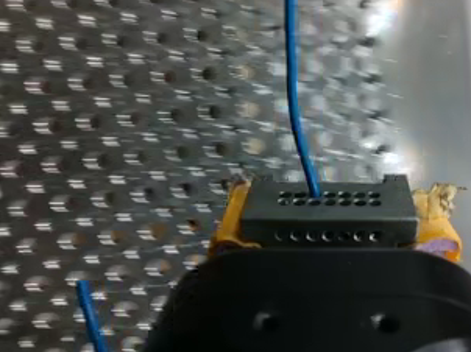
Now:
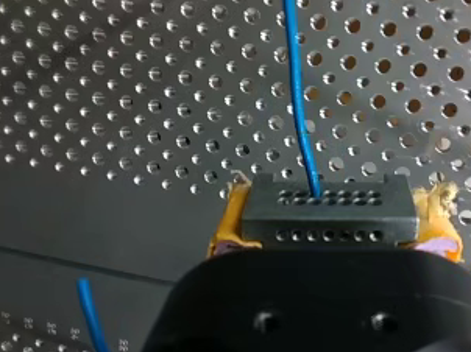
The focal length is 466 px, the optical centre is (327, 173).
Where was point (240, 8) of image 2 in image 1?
out of view
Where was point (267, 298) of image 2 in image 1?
on the gripper
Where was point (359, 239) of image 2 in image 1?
moved
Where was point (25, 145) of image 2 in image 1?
out of view
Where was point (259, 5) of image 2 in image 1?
out of view
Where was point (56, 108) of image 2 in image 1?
out of view
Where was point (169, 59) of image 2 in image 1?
out of view
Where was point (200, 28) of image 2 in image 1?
out of view
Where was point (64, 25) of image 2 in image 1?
out of view
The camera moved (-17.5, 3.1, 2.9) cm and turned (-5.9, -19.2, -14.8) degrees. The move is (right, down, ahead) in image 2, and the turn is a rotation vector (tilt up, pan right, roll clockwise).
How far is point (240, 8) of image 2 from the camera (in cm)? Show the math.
Match in image 1: out of view, so can't triangulate
Depth: about 27.4 cm
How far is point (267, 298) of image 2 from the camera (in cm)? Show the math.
Match in image 1: it moves with the camera, so can't triangulate
Depth: about 7.7 cm
